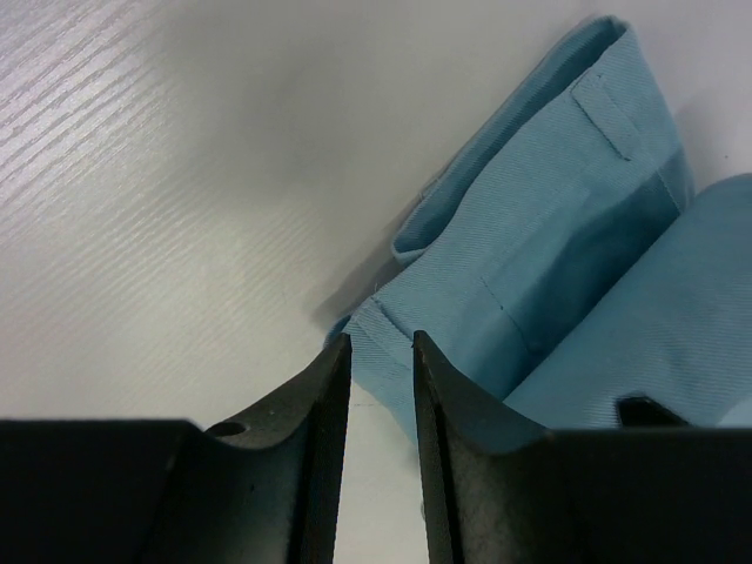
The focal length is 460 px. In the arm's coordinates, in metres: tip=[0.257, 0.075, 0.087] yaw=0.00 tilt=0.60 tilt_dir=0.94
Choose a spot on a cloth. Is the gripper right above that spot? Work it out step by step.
Cloth: pixel (572, 179)
Where the gripper would land: (316, 263)
Offset right in the image: about 0.132 m
Offset up in the image: about 0.033 m
Image right, in the arm's axes = (cos(yaw), sin(yaw)) = (cos(0.00), sin(0.00)) = (1.000, 0.000)
Image up, in the arm's axes = (-sin(yaw), cos(yaw)) = (0.000, 1.000)
Move = offset right * image right + offset up * image up = 0.132 * (1.000, 0.000) + 0.033 * (0.000, 1.000) = (0.132, 0.033) m
Goal = tip + move = (0.257, 0.075) + (0.132, 0.033) = (0.389, 0.108) m
Distance to move = sqrt(0.132^2 + 0.033^2) = 0.136 m
Lined up (within 0.02 m)? 0.136 >= 0.02, so no
